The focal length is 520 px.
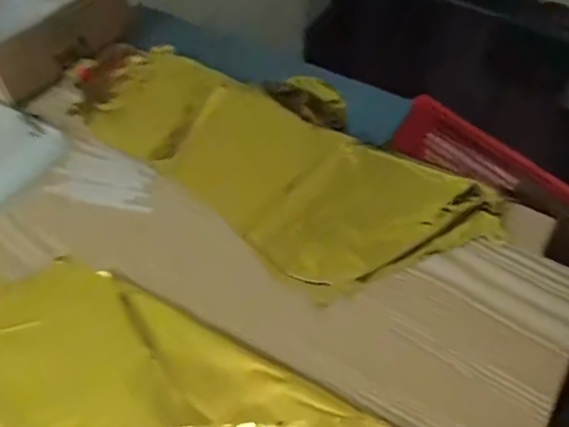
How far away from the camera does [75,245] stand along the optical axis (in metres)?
0.443

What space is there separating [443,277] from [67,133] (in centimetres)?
37.5

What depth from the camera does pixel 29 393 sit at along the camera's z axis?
35.1 centimetres

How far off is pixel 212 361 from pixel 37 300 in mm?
144

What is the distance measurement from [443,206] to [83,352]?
0.300 meters

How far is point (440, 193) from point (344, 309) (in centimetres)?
13.4

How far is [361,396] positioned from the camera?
13.66 inches

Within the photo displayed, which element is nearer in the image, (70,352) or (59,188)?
(70,352)

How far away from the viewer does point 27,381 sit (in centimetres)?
35.6

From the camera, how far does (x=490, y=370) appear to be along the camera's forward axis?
1.173 ft

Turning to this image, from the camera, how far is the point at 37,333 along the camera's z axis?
37.7 cm

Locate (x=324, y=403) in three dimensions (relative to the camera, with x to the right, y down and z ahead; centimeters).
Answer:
(2.6, 12.3, 33.8)

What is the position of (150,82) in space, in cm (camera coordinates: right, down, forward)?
(-14.5, -14.2, 56.4)

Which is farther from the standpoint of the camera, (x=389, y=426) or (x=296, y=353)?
(x=296, y=353)

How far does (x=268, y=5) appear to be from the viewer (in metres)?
0.656

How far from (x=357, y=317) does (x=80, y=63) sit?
412mm

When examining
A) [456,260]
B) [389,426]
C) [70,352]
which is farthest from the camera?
[456,260]

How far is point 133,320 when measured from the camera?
0.383m

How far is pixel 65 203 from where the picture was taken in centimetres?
45.9

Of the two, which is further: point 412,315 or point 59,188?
point 59,188

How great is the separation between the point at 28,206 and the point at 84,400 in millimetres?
193

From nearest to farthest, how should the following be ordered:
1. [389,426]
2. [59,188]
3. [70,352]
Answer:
[389,426], [70,352], [59,188]

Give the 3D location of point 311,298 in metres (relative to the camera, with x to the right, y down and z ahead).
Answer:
(0.021, 0.066, 0.402)
